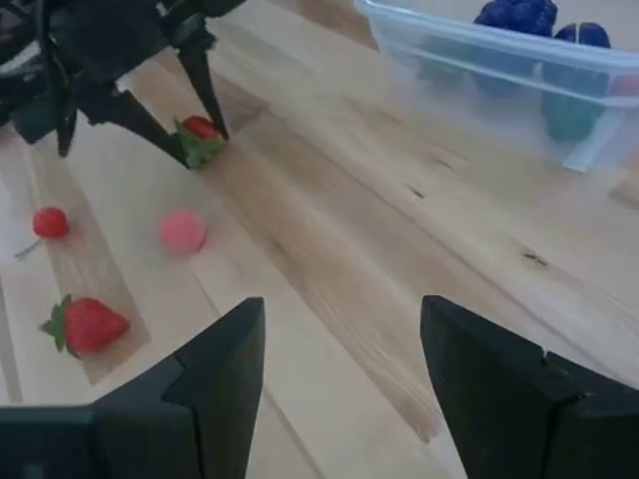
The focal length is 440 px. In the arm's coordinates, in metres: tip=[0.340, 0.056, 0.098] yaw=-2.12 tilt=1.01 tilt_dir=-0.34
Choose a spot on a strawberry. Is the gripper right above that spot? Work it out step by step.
Strawberry: at (84, 327)
Going straight down, the gripper lands at: (406, 419)
Offset right in the image ≈ -0.182 m
Offset up in the image ≈ 0.061 m
Image right, in the arm's axes = (cos(yaw), sin(yaw)) = (cos(-2.12), sin(-2.12)) = (-0.522, -0.853)
Image up, in the arm's axes = (-sin(yaw), cos(yaw)) = (0.853, -0.522)
Move = offset right × image right + offset up × image up = -0.182 × (-0.522, -0.853) + 0.061 × (0.853, -0.522) = (0.147, 0.123) m
New position = tip + move = (0.340, 0.056) + (0.147, 0.123) = (0.487, 0.179) m
Length of the move = √(0.147² + 0.123²) = 0.192 m
Lined up (within 0.02 m)? 0.192 ≥ 0.02, so no
